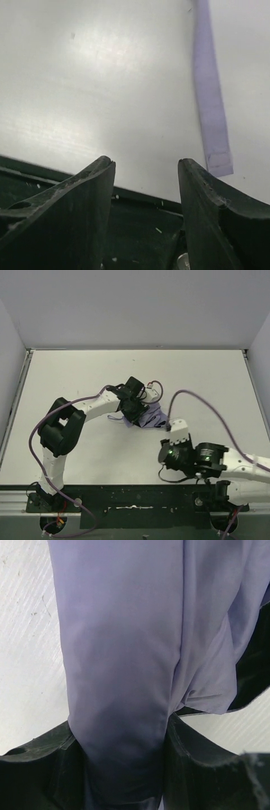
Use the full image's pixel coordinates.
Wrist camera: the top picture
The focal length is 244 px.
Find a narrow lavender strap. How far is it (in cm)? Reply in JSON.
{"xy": [210, 107], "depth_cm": 27.5}
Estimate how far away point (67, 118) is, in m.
0.267
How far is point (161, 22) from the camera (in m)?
0.259
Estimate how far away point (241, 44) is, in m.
0.267
